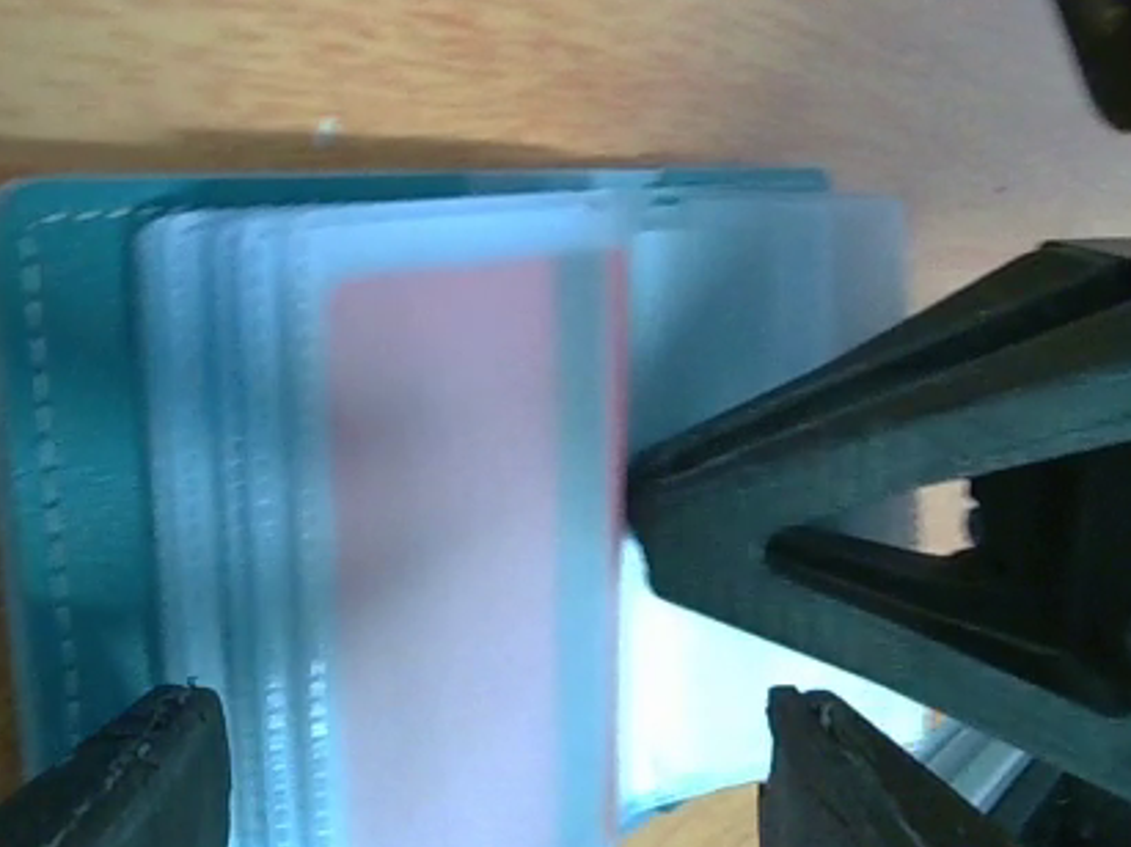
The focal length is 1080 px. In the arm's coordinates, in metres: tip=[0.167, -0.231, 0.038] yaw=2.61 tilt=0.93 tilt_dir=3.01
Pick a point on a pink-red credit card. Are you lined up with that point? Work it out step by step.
Pink-red credit card: pixel (455, 543)
Going straight down, the gripper lands at: (341, 688)
Offset right in the image ≈ 0.017 m
Offset up in the image ≈ 0.011 m
Image right, in the arm's axes = (cos(yaw), sin(yaw)) = (cos(2.61), sin(2.61)) = (-0.862, 0.507)
Image up, in the arm's axes = (-sin(yaw), cos(yaw)) = (-0.507, -0.862)
Move = offset right × image right + offset up × image up = 0.017 × (-0.862, 0.507) + 0.011 × (-0.507, -0.862) = (-0.020, -0.001) m
Target = tip + move = (0.167, -0.231) + (-0.020, -0.001) = (0.147, -0.232) m
Length of the move = √((-0.020)² + (-0.001)²) = 0.02002 m
Lined up (within 0.02 m)? 0.02002 ≥ 0.02, so no
